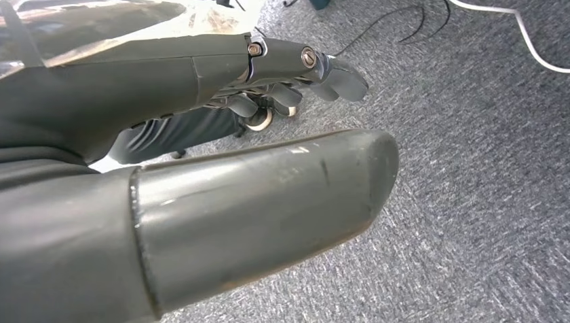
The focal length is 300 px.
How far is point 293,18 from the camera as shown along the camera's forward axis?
1188mm

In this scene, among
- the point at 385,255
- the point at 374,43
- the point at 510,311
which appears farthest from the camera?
the point at 374,43

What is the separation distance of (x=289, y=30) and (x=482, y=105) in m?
0.778

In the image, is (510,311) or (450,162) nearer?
(510,311)

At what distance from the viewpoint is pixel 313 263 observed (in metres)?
0.688

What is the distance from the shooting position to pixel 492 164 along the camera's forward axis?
575 millimetres

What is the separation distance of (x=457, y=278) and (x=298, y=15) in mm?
1063

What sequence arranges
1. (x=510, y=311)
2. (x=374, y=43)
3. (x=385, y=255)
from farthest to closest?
(x=374, y=43), (x=385, y=255), (x=510, y=311)

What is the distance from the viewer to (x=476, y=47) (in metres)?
0.703

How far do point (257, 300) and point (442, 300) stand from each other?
1.362ft

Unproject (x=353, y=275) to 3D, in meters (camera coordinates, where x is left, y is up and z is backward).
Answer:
(-0.147, -0.244, -0.625)

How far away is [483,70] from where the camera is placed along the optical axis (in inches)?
26.33

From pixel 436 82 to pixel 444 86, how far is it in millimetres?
21

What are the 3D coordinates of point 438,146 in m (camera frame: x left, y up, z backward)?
(-0.340, 0.033, -0.648)

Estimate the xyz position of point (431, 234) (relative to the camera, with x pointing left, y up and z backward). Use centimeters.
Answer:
(-29.2, -14.4, -57.9)

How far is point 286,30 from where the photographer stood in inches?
46.29

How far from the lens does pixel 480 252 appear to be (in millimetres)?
524

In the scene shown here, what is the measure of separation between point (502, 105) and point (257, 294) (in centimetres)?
70.1

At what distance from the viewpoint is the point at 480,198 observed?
22.06 inches

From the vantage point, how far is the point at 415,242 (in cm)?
58.8

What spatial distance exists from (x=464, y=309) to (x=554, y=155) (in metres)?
0.322

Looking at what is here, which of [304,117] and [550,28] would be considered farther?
[304,117]

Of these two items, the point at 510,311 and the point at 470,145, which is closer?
the point at 510,311
